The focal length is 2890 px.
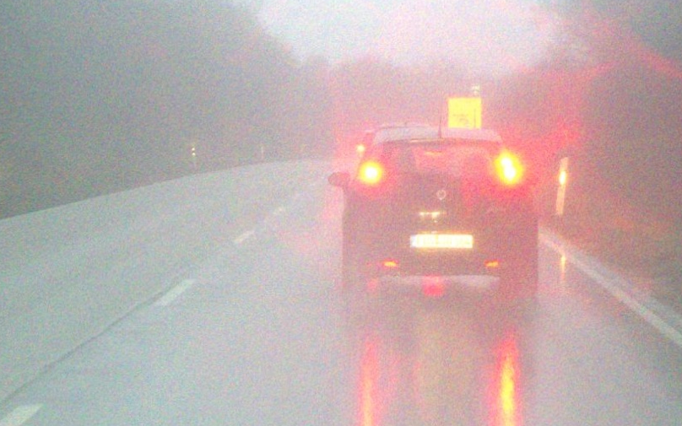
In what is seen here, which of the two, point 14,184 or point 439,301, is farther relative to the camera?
point 14,184

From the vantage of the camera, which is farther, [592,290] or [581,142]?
[581,142]

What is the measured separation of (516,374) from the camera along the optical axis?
77.7 feet

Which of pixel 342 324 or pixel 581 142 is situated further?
pixel 581 142

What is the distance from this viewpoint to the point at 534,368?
2347 cm

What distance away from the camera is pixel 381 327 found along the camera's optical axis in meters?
23.5

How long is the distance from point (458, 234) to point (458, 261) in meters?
0.22

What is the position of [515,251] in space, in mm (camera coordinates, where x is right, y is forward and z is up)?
(1420, 23527, -315)

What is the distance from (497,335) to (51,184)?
79.8ft

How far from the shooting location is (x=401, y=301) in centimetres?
2345

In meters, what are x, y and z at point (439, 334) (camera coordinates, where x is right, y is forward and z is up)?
(0.80, 23.41, -0.98)

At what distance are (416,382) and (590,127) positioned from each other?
24093 millimetres

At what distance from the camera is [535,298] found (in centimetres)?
2352

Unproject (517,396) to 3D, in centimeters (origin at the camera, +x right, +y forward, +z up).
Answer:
(143, 2335, -148)

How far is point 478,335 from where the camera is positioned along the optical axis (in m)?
23.4

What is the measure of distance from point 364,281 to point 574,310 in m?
1.73

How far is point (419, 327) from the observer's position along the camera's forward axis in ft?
76.9

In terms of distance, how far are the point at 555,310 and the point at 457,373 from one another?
0.94 m

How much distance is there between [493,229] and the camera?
77.0 feet

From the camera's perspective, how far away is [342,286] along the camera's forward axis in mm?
23492

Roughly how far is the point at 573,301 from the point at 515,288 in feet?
1.59
